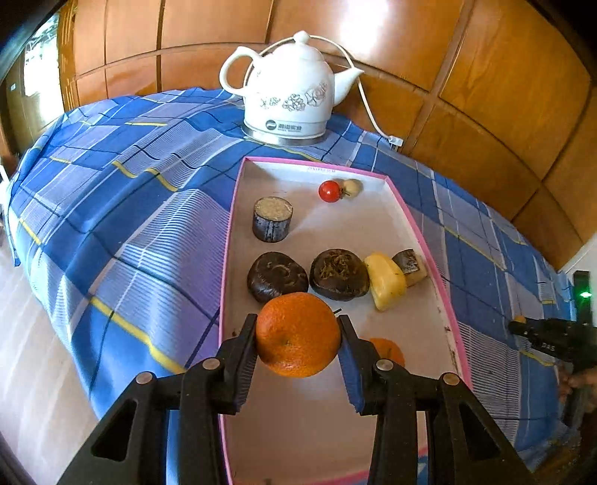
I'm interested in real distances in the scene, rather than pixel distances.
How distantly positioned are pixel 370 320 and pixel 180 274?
0.155 metres

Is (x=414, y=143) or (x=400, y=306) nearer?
(x=400, y=306)

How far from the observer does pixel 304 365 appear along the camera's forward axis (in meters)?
0.093

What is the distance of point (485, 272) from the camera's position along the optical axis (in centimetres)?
26.9

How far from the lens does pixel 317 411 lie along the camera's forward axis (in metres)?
0.131

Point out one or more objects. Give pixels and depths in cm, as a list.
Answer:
- red cherry tomato (329, 191): 24.2 cm
- dark cylinder (272, 219): 18.9 cm
- white kettle (287, 93): 26.5 cm
- pink-rimmed white tray (373, 218): 25.7 cm
- small pale fruit (353, 187): 25.6 cm

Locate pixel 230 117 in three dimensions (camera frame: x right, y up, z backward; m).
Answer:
(-0.127, 0.273, -0.363)

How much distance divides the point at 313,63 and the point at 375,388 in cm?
38.0

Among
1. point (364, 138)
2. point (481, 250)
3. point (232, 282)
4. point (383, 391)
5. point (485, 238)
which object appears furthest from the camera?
point (364, 138)

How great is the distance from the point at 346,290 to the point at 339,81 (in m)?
0.331

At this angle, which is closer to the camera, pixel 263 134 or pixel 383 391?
pixel 383 391

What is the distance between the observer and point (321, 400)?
0.136m

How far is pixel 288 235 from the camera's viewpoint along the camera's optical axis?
0.217 m

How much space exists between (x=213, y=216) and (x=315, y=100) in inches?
9.24

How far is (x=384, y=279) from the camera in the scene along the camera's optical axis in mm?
171

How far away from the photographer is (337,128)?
427mm

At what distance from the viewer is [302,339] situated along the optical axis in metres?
0.095

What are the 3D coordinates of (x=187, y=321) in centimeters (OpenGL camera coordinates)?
(-7.3, -4.1, -13.9)
